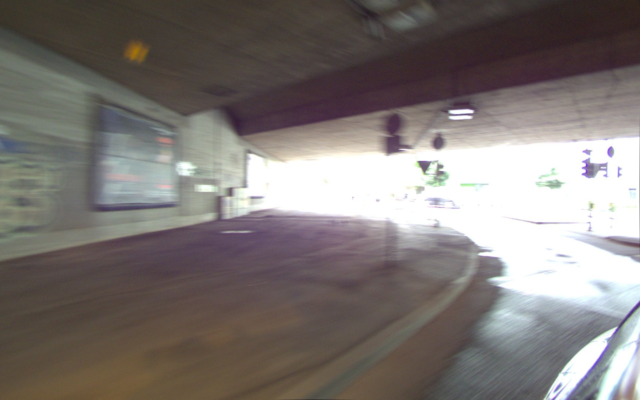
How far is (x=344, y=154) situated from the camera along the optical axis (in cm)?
2456

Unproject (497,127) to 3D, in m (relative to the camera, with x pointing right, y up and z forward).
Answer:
(8.00, 2.91, 14.59)

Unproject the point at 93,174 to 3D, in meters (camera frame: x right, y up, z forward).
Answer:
(-5.59, 0.53, 8.31)

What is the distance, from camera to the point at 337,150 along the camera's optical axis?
23.0m

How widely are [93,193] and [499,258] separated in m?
10.2

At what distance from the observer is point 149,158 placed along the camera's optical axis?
34.2 feet

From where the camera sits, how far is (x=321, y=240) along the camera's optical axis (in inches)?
365

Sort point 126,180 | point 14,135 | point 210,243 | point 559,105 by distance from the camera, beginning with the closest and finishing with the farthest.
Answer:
point 14,135 < point 210,243 < point 126,180 < point 559,105

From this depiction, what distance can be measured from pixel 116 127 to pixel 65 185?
220 cm

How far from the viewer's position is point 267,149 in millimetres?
23328

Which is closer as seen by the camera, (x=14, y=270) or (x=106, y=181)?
(x=14, y=270)

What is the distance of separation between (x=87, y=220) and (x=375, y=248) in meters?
7.12

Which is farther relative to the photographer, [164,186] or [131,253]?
[164,186]

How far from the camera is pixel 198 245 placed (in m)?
8.18

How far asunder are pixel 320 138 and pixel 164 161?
30.7ft

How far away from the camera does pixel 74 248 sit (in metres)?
7.59

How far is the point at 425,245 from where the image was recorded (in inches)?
352

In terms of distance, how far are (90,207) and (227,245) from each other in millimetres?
3555

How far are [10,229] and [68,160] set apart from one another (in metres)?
1.90

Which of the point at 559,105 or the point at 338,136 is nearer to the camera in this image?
the point at 559,105

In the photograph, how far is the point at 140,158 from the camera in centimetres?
1001

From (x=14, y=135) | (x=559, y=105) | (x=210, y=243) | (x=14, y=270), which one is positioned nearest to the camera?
(x=14, y=270)

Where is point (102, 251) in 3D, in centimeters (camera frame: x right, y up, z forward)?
(-471, -117, 732)
